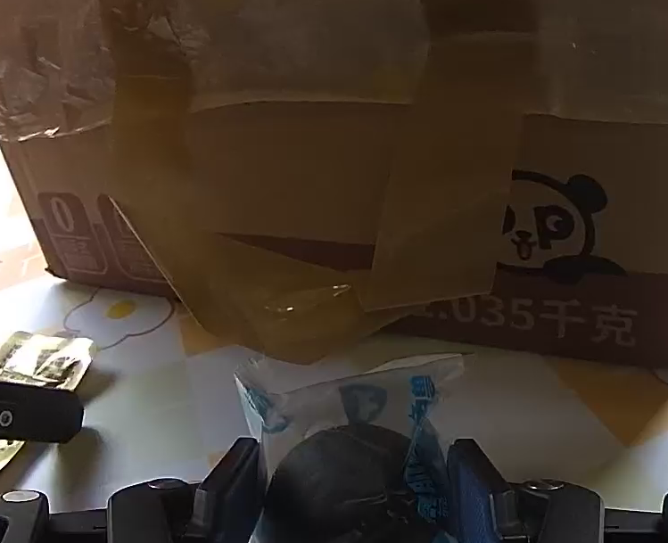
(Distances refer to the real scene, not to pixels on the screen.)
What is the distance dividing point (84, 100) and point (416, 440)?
0.172 meters

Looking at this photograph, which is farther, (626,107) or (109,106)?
(109,106)

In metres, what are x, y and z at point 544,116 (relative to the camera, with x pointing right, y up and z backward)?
(0.053, 0.040, -0.161)

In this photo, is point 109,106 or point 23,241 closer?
point 109,106

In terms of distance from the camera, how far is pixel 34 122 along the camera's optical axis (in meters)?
0.249

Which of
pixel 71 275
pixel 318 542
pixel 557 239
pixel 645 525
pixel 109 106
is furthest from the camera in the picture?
pixel 71 275

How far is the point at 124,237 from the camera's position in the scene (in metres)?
0.266

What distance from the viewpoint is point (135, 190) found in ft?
0.642

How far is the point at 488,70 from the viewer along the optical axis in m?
0.160

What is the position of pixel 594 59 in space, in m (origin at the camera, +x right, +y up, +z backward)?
(0.062, 0.052, -0.147)

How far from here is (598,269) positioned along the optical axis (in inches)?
7.06

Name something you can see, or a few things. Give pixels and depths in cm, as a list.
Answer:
- gold packet (39, 362): 24.9 cm
- dark round snack (348, 514): 12.3 cm

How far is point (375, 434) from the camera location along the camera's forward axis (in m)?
0.136

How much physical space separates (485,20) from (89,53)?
0.136 m

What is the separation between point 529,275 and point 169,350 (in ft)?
0.450

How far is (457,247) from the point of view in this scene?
0.492ft

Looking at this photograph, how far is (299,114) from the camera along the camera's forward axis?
0.191 m

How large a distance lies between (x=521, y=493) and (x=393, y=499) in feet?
0.117
